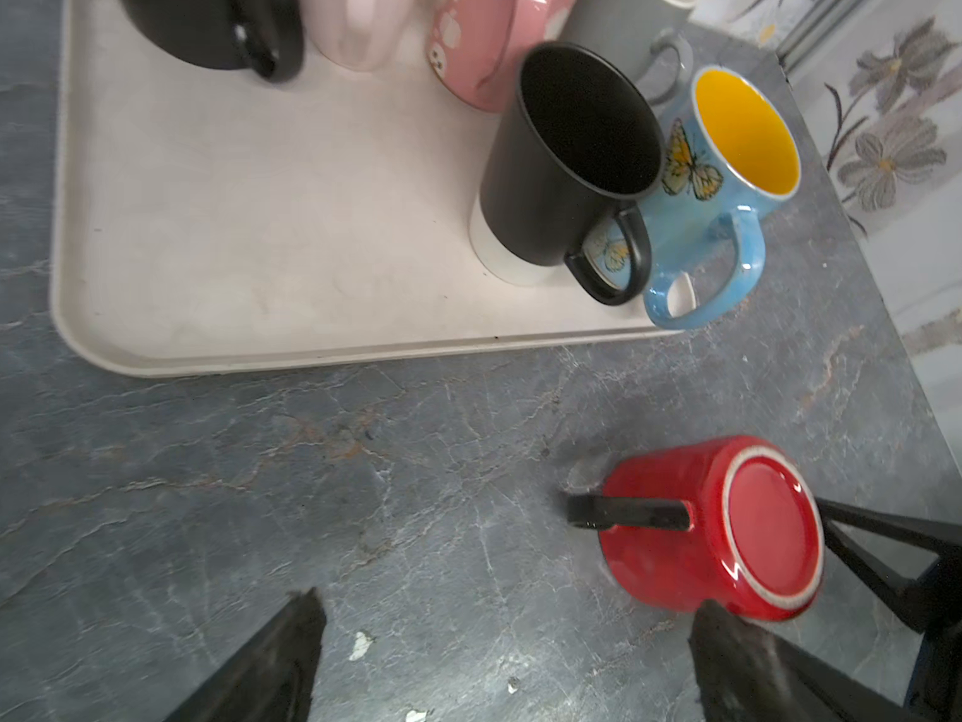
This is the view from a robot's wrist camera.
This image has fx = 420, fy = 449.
Which is closer to the end-of-arm tool, the black mug at [554, 164] or the blue butterfly mug at [731, 175]? Answer in a sentence.

Given the black mug at [554, 164] and the blue butterfly mug at [731, 175], the closer one to the gripper is the black mug.

Which is closer to the end-of-arm tool, the red mug at [705, 520] or the beige rectangular tray at [263, 214]? Answer in a sentence.

Given the red mug at [705, 520] and the beige rectangular tray at [263, 214], the closer one to the gripper is the red mug.

